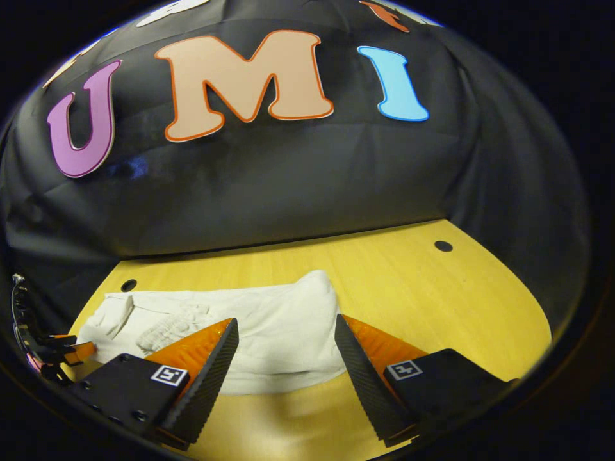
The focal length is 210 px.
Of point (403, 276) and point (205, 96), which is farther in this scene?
point (403, 276)

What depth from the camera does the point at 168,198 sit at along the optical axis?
387 millimetres

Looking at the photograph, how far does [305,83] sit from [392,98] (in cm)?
22.4

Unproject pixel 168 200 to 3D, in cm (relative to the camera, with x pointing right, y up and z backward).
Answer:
(-31.8, 8.2, -39.1)

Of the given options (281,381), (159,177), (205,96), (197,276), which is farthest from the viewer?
(197,276)

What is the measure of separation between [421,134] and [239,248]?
63.1 cm

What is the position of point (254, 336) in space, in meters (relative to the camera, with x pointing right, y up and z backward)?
(-0.074, -0.178, -0.257)

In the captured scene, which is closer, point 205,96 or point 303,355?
point 303,355

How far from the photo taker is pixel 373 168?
0.461 metres

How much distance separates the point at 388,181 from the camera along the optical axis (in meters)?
0.485

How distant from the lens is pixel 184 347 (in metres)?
0.086

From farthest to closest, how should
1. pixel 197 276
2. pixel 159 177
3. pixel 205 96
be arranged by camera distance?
pixel 197 276
pixel 159 177
pixel 205 96

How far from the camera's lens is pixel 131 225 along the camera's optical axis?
390 mm

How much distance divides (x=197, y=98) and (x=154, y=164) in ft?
0.610

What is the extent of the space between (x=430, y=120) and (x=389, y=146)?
19.0cm

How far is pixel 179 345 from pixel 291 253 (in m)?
0.439

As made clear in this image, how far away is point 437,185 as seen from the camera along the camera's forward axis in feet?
1.705

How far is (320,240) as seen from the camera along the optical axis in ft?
1.849

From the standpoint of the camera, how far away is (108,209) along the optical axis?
336 mm

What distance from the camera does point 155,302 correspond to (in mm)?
349

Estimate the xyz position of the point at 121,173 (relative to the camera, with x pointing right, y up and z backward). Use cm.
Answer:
(-42.0, 15.6, -30.5)

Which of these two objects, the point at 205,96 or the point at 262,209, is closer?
the point at 205,96

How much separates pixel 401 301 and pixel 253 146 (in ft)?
1.523
